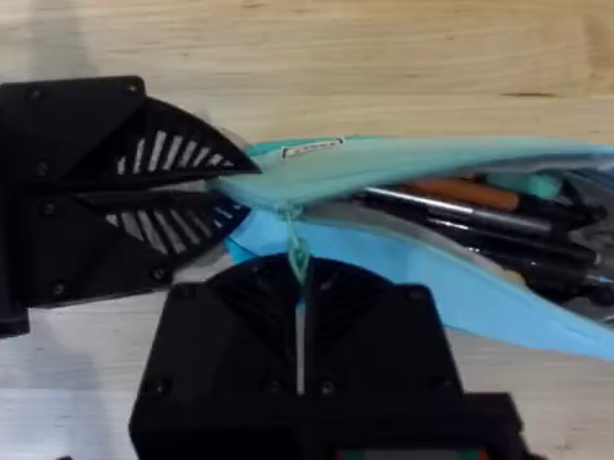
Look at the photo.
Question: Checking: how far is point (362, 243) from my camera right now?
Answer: 0.185 m.

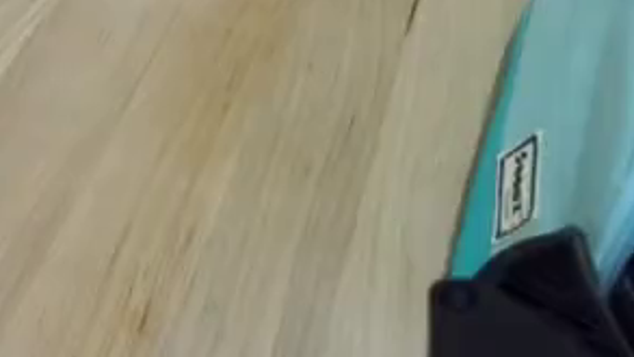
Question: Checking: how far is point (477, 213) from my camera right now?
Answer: 0.232 m.

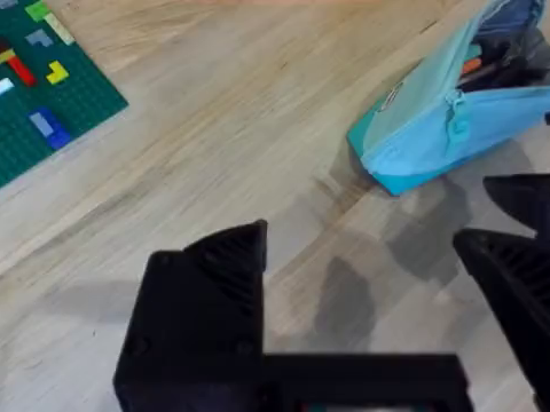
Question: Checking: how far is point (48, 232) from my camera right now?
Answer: 0.326 m.

